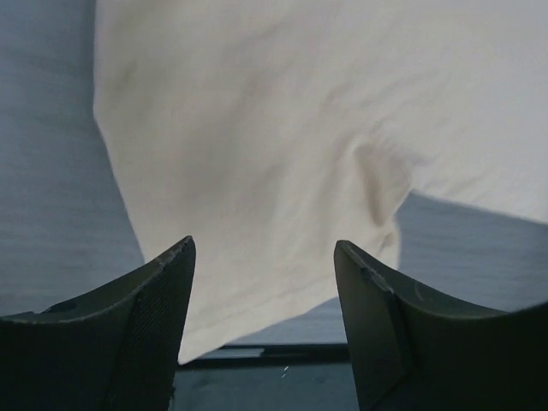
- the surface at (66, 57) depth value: 6 inches
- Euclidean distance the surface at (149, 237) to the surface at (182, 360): 4 inches
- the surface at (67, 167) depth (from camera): 7 inches
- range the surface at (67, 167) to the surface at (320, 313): 8 inches
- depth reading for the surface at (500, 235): 12 inches
